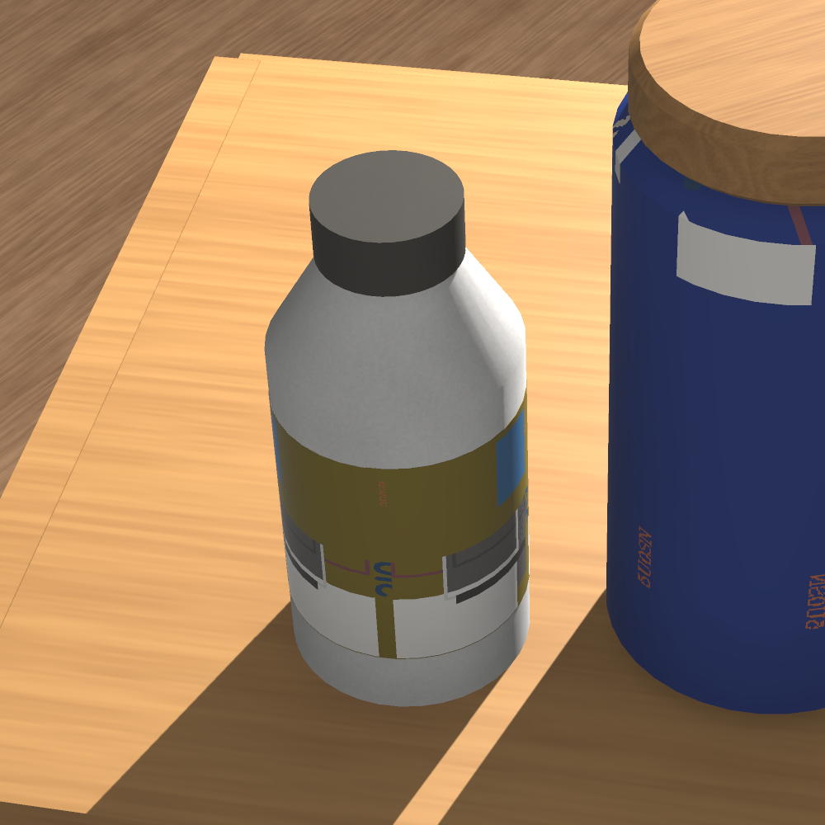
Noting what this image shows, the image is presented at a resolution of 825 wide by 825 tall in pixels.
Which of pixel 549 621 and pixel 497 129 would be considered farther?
pixel 497 129

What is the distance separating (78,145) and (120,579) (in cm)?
246.5

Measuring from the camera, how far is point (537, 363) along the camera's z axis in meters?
0.623

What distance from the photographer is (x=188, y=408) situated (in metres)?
0.616

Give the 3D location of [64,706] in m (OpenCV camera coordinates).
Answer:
(-0.075, 0.064, 0.543)

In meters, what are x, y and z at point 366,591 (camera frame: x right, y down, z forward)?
(-0.009, 0.037, 0.517)

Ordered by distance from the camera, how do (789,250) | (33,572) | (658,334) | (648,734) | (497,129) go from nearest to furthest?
(789,250), (658,334), (648,734), (33,572), (497,129)

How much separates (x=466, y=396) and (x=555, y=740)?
3.40 inches

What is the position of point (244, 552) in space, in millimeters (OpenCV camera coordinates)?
(-39, 32, 577)

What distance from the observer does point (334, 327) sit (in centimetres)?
48.5

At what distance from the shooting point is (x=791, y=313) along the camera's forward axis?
454mm

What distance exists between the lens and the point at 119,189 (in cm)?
291.8

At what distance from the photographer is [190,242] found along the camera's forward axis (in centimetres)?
66.6

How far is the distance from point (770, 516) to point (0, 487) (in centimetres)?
210.9

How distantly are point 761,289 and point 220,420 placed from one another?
19.6 cm

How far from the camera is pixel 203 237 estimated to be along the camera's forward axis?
2.192 ft

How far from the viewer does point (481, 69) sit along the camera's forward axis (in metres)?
3.075

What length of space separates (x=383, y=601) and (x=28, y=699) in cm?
8.5

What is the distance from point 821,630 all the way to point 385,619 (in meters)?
0.090

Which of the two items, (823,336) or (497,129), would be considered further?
(497,129)

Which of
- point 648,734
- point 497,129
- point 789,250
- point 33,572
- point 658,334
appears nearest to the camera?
point 789,250

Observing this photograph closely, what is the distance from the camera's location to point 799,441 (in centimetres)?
47.4
